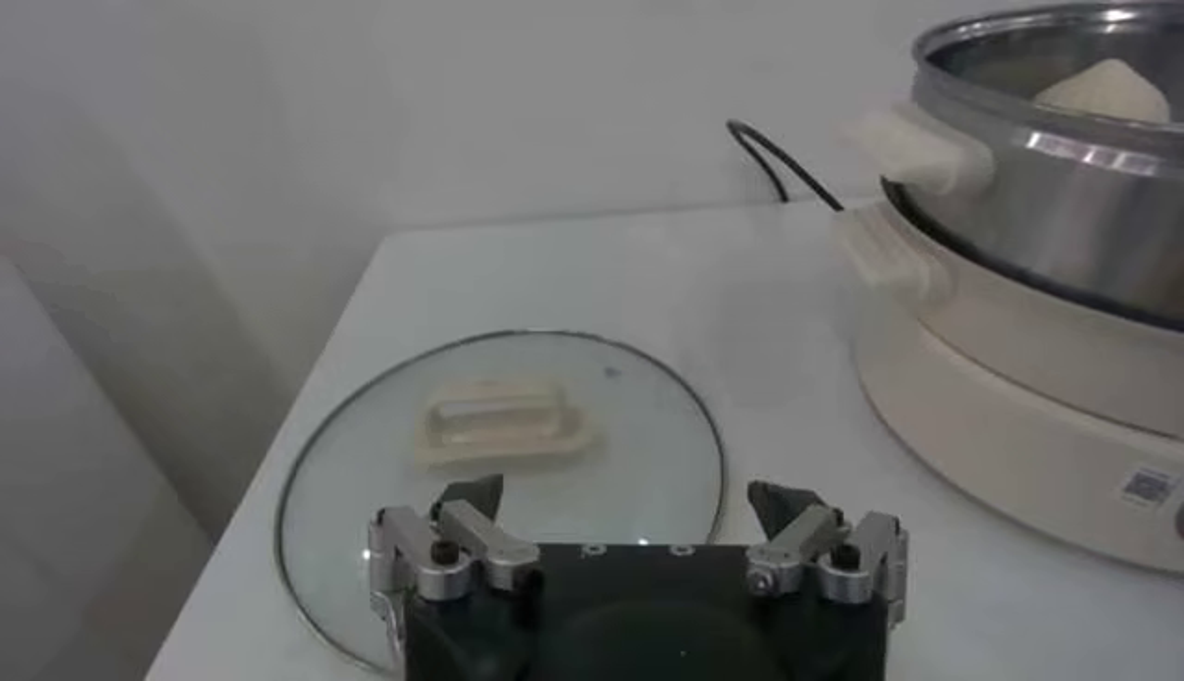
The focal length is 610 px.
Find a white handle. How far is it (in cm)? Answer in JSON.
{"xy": [931, 156], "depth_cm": 28.4}
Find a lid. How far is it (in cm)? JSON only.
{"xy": [548, 408], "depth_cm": 37.4}
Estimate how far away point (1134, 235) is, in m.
0.25
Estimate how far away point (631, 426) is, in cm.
42.0
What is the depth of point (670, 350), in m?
0.49
